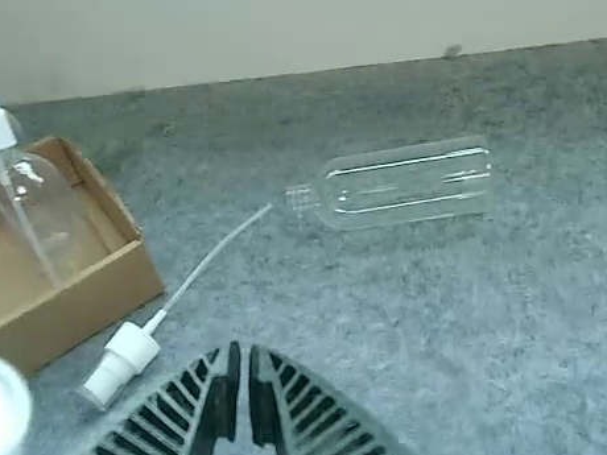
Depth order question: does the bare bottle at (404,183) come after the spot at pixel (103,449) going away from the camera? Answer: yes
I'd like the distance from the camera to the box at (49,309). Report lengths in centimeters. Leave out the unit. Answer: 29.5
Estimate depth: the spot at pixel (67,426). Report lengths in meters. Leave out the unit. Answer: 0.284
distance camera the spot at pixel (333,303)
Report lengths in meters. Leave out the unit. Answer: 0.306
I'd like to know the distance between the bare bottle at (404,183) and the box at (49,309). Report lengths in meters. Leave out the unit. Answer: 0.211
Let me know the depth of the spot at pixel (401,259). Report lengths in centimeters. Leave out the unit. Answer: 31.9
